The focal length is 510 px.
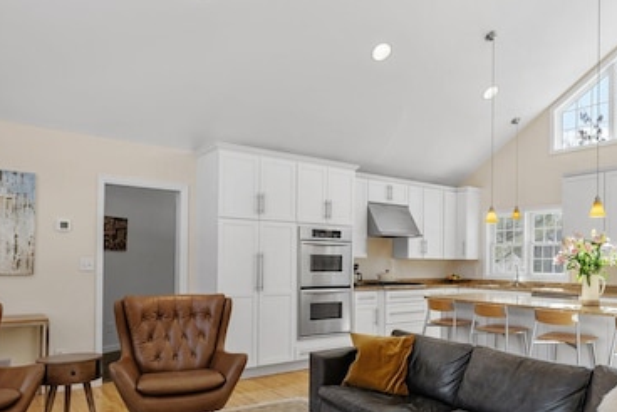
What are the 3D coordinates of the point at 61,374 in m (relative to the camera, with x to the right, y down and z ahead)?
(-1.62, 1.13, 3.45)

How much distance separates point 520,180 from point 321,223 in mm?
3123

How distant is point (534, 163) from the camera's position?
6.95 meters

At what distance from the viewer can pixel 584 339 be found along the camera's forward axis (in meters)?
3.71

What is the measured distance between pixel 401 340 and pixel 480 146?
15.1 ft

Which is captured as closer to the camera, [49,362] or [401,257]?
[49,362]

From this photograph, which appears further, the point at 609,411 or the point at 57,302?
the point at 57,302

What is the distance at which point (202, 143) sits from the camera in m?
5.71

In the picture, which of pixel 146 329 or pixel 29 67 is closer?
pixel 146 329

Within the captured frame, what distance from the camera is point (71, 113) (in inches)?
197

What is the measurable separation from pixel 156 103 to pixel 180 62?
547 mm

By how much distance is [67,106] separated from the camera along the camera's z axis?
4.93 m

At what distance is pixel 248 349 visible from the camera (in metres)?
5.35

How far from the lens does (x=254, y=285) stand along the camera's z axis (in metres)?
5.47

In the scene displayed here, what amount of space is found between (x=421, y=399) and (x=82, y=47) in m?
3.74

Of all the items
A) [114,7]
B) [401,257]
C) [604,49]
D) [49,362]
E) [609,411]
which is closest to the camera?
[609,411]

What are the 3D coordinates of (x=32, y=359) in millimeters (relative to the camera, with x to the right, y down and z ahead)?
(-2524, 1436, 4850)

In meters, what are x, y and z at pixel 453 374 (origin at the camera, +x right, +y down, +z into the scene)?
(0.93, 1.07, 3.07)

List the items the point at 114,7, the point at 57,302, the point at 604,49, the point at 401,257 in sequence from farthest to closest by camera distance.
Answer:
the point at 401,257, the point at 604,49, the point at 57,302, the point at 114,7

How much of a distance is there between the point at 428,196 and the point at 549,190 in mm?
1657

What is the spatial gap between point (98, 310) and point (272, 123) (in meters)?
2.60

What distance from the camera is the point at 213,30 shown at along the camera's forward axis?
14.8 feet

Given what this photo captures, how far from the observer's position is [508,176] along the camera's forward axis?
728 cm
